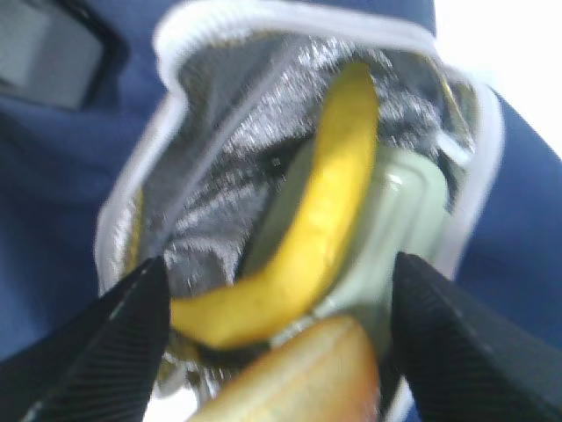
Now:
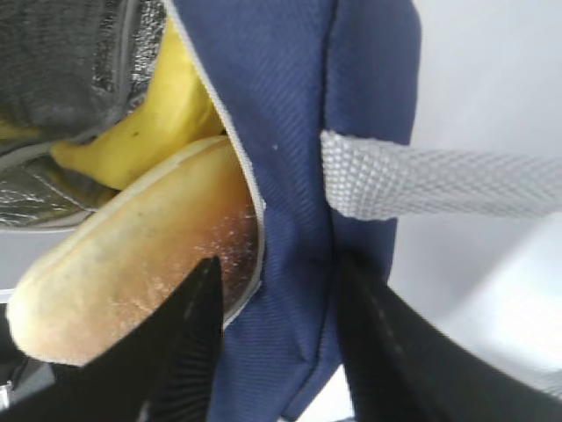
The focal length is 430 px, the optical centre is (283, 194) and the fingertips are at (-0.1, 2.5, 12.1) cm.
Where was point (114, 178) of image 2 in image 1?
[220, 340]
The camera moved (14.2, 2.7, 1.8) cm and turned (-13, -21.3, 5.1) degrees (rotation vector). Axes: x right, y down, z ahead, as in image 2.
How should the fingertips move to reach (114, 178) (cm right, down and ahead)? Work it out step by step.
In image 1: (220, 340)
Lens distortion: small
Corrected for the turn = (220, 340) rotated by (13, 21.3, -5.1) degrees = (390, 236)
Disparity in x = 390 − 114 = 276 px
Pixels from centre = 390 − 283 = 107 px
Depth = (focal length × move right − pixels from centre × move ahead) ÷ disparity = (430 × 14.2 − 107 × 1.8) ÷ 276 = (6106 − 192.6) ÷ 276 = 5913.4 ÷ 276 = 21.4 cm
Right of the camera = (x − centre x) × depth ÷ focal length = (114 − 283) × 21.4 ÷ 430 = -8.4 cm
Down from the camera = (y − centre y) × depth ÷ focal length = (178 − 194) × 21.4 ÷ 430 = -0.8 cm
Offset = (right, down, depth) − fingertips = (-8.4, -0.8, 21.4) − (-0.1, 2.5, 12.1) = (-8.3, -3.3, 9.3) cm
Would the fingertips close on that exact spot? no
